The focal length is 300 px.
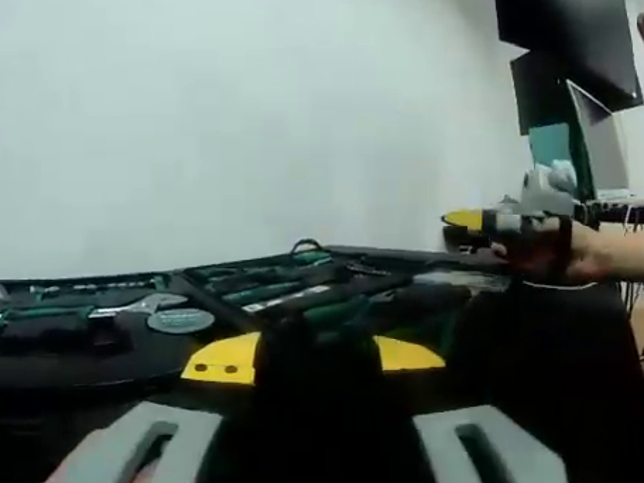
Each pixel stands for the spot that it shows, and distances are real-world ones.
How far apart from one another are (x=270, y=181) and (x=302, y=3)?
58.7 cm

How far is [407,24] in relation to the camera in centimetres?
105.7

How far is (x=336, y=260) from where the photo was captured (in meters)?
0.473

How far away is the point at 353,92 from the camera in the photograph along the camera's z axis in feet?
2.838

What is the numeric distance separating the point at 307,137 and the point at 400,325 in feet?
2.159

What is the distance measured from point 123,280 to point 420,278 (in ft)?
1.208

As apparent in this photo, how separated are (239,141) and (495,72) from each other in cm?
219.1

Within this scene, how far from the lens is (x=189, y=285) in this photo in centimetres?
31.6

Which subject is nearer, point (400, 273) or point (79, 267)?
point (400, 273)

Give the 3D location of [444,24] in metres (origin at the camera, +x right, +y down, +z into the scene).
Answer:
(0.724, -1.215, 1.277)

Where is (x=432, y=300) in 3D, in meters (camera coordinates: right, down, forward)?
(0.102, 0.056, 0.261)

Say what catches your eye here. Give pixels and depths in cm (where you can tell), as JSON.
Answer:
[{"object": "dark wall screen", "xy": [557, 4]}, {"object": "open black toolbox", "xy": [267, 284], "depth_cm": 35.1}, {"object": "monitor", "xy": [592, 163]}, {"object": "wrench", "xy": [140, 307], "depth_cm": 23.0}]

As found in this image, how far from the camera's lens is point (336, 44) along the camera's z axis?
80.8cm

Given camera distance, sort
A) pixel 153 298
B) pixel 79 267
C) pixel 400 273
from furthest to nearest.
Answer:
1. pixel 79 267
2. pixel 400 273
3. pixel 153 298

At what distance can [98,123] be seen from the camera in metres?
0.429

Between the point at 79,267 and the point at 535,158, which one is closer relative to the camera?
the point at 79,267

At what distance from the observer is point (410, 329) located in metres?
0.206

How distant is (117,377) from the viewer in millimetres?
117
